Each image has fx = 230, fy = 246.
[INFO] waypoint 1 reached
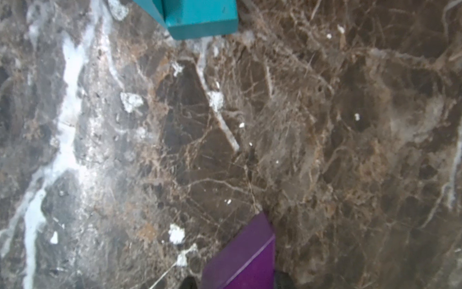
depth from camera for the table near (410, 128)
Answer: Approx. 0.118 meters.
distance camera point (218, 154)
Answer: Approx. 0.114 meters.
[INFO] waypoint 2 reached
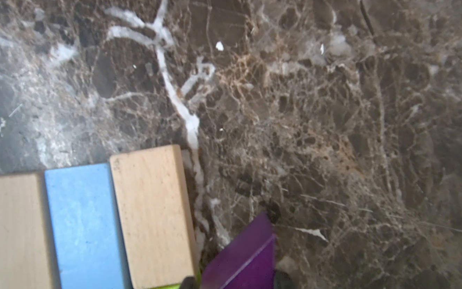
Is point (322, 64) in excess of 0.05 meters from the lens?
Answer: Yep.
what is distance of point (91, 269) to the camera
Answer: Approx. 0.106 meters.
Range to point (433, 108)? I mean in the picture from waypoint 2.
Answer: Approx. 0.122 meters.
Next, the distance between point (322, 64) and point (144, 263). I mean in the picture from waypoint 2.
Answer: Approx. 0.125 meters.
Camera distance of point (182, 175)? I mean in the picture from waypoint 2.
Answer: Approx. 0.110 meters.
